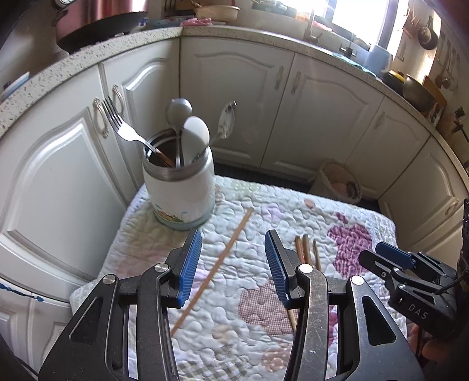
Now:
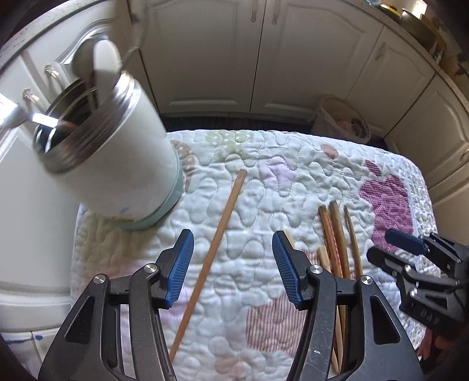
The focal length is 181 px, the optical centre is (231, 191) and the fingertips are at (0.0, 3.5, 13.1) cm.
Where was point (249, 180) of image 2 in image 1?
[254, 214]
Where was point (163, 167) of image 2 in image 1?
[208, 195]
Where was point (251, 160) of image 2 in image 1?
[257, 202]
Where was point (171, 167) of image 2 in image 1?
[211, 197]
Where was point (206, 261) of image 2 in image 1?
[222, 255]
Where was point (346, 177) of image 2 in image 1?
[319, 221]
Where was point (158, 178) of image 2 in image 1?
[203, 201]
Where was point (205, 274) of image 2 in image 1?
[219, 263]
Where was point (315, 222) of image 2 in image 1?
[292, 245]
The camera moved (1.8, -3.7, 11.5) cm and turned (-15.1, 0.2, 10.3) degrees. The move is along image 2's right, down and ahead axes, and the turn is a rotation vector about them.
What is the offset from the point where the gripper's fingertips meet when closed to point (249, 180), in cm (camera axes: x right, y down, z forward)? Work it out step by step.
Match in image 1: (254, 214)
Lens distortion: small
With the camera's turn undone = (254, 214) rotated by (15.1, -0.2, -10.3) degrees = (253, 162)
Shift in y = 162 − 180 = -18 px
Pixels from centre = 162 − 191 = -29 px
Depth = (focal length × move down − pixels from centre × move ahead) / shift = (181 × (-3.7) − (-29) × 11.5) / (-18) = (-669.7 − (-333.5)) / (-18) = -336.2 / (-18) = 18.7 cm
Right of the camera = (x − centre x) × depth / focal length = (249 − 231) × 18.7 / 181 = 1.9 cm
Down from the camera = (y − centre y) × depth / focal length = (180 − 191) × 18.7 / 181 = -1.1 cm
From the fingertips = (right, down, depth) − fingertips = (1.9, -1.1, 18.7) − (0.0, 3.5, 13.1) = (1.9, -4.6, 5.6) cm
Between the fingers? no
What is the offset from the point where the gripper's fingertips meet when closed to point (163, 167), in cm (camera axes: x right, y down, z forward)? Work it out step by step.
Match in image 1: (208, 195)
Lens distortion: too large to triangulate
Depth by eye ≈ 13.6 cm
Right of the camera ≈ -5.4 cm
Down from the camera ≈ -2.0 cm
From the fingertips = (right, down, depth) − fingertips = (-5.4, -2.0, 13.6) − (0.0, 3.5, 13.1) = (-5.4, -5.5, 0.5) cm
Between the fingers? no
